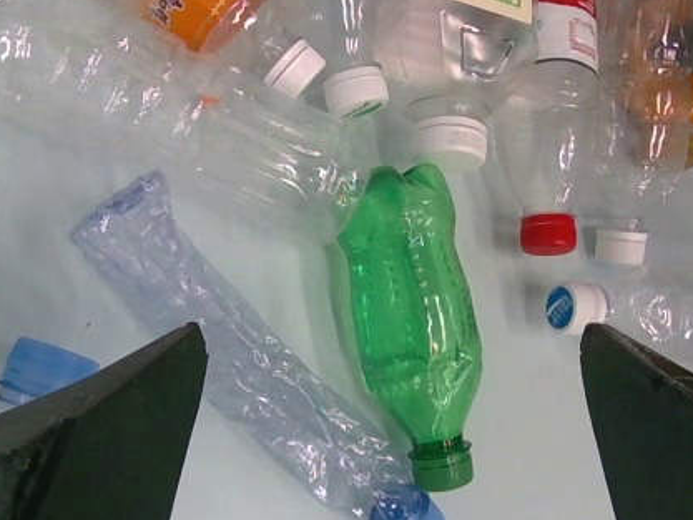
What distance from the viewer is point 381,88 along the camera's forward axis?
0.329m

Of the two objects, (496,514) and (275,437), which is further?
(496,514)

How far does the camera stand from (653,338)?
0.394 metres

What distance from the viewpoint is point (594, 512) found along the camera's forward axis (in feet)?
1.268

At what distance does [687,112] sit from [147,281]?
0.330 metres

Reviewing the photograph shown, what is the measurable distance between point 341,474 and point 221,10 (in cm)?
21.6

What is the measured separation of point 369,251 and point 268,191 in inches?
2.29

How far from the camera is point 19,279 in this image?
0.961ft

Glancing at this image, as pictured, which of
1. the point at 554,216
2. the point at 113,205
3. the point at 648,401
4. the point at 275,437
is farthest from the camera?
the point at 554,216

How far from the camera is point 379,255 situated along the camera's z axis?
0.319 metres

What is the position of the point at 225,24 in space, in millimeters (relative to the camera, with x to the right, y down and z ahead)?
(-54, -105, 295)

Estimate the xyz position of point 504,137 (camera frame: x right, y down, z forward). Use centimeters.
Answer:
(9.3, -7.2, 37.5)

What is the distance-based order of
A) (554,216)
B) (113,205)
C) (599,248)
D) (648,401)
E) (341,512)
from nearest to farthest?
(648,401)
(113,205)
(341,512)
(554,216)
(599,248)

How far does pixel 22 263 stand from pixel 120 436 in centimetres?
21.1

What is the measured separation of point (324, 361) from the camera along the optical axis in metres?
0.338

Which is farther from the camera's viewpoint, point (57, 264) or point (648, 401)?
point (57, 264)

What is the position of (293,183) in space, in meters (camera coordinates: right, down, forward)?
(-0.024, -0.035, 0.298)

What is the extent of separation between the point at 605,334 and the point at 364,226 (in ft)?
0.645

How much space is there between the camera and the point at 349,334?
34.4 centimetres

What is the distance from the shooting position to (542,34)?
357 mm

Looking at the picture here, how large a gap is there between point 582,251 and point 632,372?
1.058 ft

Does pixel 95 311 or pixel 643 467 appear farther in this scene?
pixel 95 311

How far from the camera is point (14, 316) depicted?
0.952 feet
